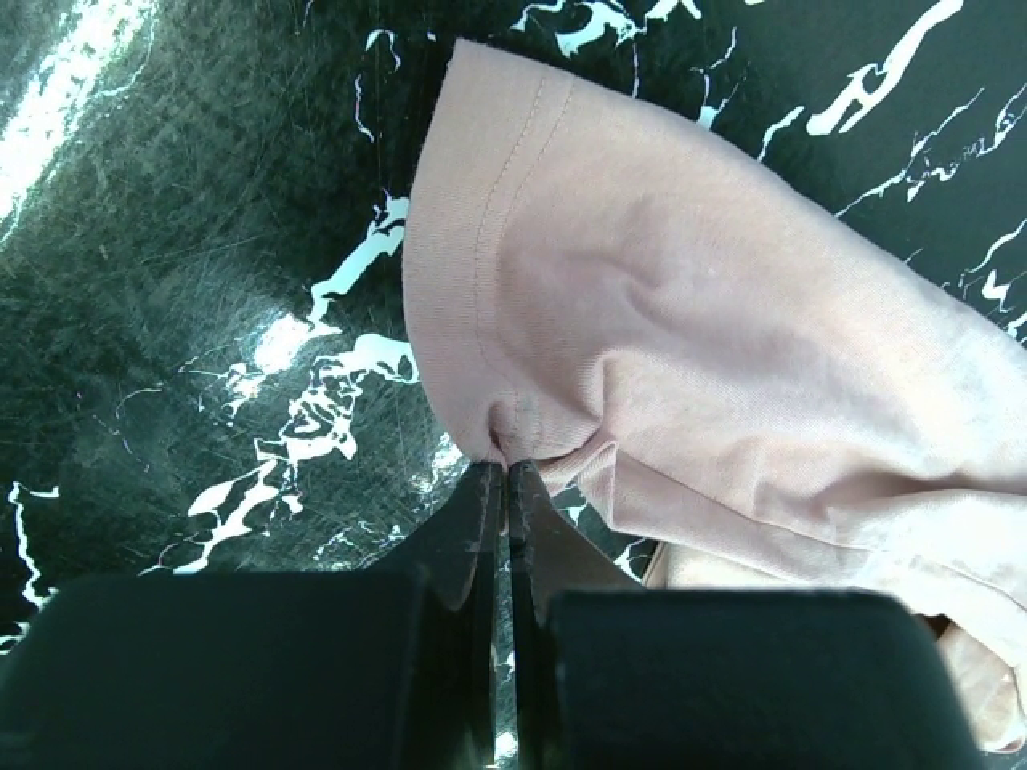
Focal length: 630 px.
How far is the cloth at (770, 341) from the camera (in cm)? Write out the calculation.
Actual size ~ 10.8 cm
Edges: (648, 537), (845, 224)
Apparent size = sqrt((845 - 648)**2 + (537 - 224)**2) = 370 px
Depth = focal length * actual size / apparent size = 630 * 10.8 / 370 = 18.4 cm
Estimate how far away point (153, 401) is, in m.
0.160
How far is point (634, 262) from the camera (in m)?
0.159
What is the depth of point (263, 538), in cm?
19.4
